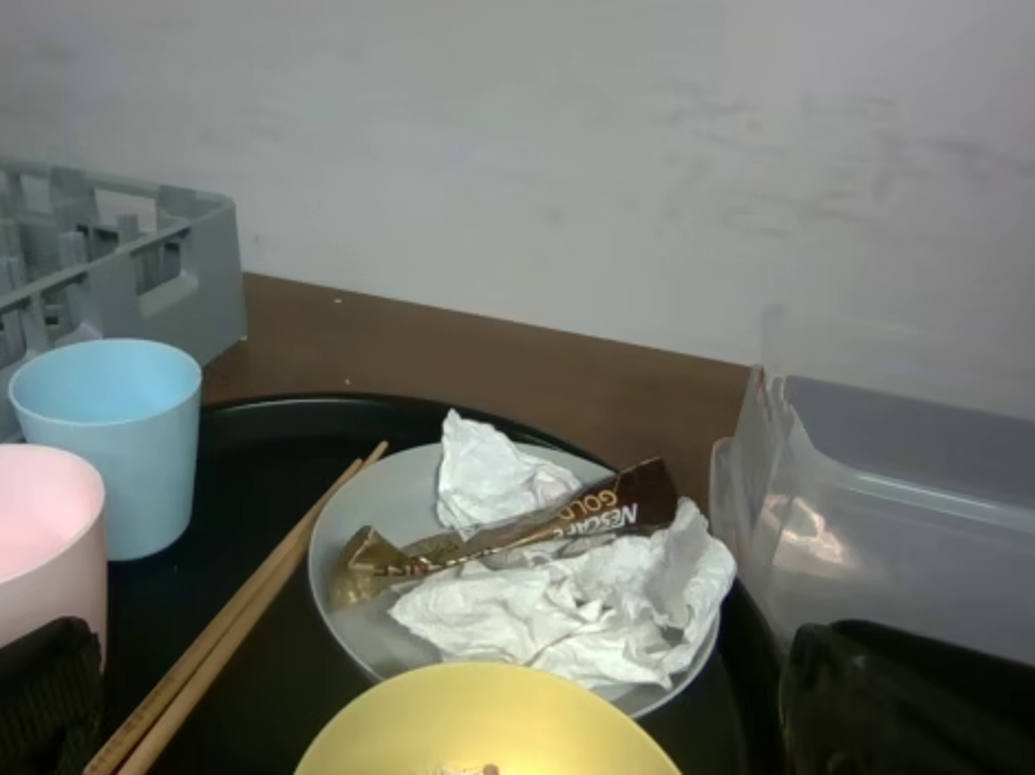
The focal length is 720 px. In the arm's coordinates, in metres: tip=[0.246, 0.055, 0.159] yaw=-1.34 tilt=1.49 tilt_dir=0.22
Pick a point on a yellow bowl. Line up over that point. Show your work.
Yellow bowl: pixel (488, 740)
Going straight down, the gripper lands: below the image
Gap right in the image ~ 0.029 m
Gap up in the image ~ 0.089 m
Image right, in the arm's axes = (cos(yaw), sin(yaw)) = (cos(-1.34), sin(-1.34)) = (0.229, -0.973)
Image up, in the arm's axes = (-sin(yaw), cos(yaw)) = (0.973, 0.229)
Move = gap right * image right + gap up * image up = 0.029 * (0.229, -0.973) + 0.089 * (0.973, 0.229) = (0.093, -0.008) m
Target = tip + move = (0.246, 0.055) + (0.093, -0.008) = (0.339, 0.047) m
Length of the move = sqrt(0.093**2 + (-0.008)**2) = 0.093 m
Lined up already (within 0.02 m)? 0.093 >= 0.02, so no
